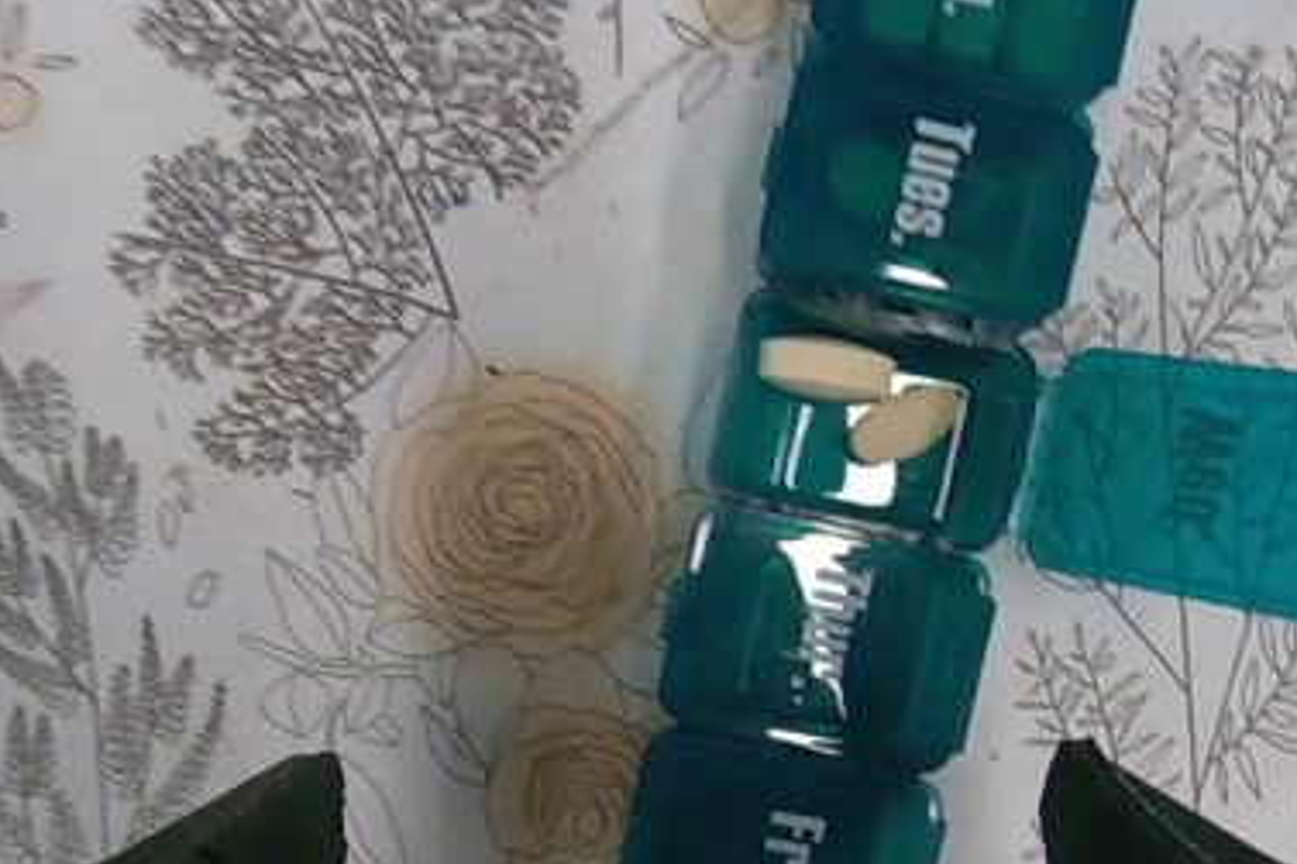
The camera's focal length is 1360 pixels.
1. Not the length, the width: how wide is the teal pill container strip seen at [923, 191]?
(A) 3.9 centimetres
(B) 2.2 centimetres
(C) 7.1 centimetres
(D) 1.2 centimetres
(A) 3.9 centimetres
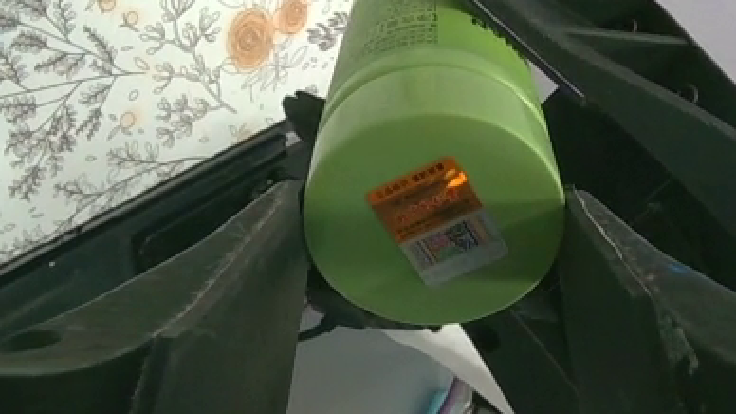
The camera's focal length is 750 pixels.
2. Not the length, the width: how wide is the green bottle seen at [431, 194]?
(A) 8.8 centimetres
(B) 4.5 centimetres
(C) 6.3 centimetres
(B) 4.5 centimetres
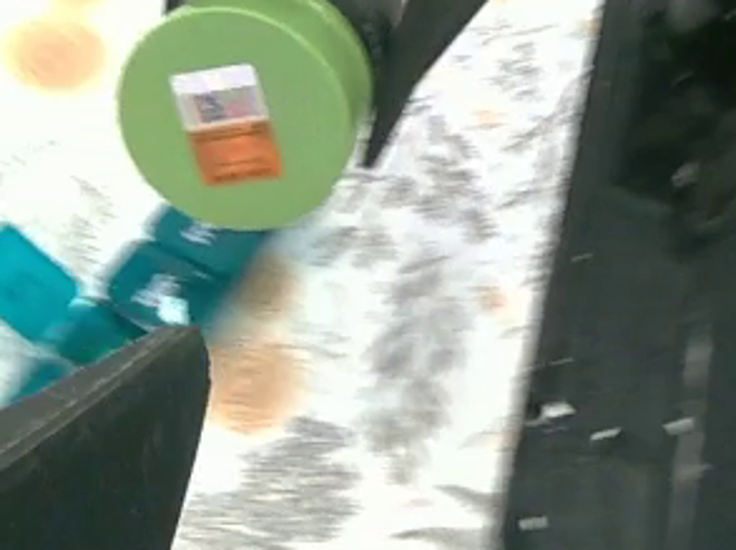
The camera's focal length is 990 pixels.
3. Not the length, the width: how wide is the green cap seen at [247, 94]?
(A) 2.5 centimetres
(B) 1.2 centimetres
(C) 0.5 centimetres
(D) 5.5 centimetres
(D) 5.5 centimetres
